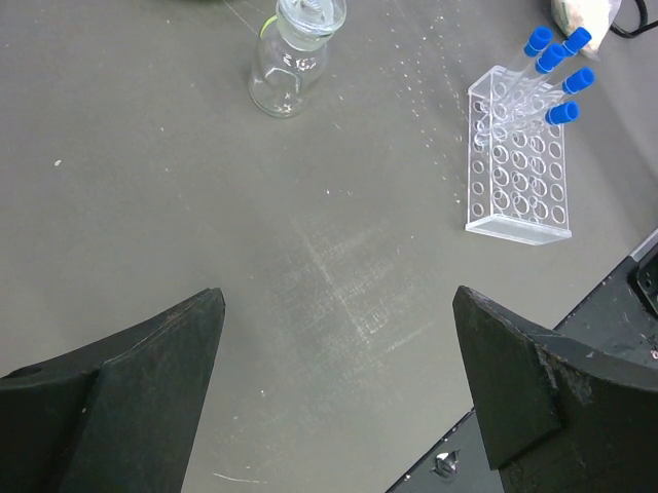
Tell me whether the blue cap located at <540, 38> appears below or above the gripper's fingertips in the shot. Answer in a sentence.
In the shot, the blue cap located at <540, 38> is above the gripper's fingertips.
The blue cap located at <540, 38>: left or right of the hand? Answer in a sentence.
It's right for the blue cap located at <540, 38>.
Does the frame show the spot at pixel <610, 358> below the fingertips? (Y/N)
Y.
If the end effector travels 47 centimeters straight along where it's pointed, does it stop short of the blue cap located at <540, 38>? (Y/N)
N
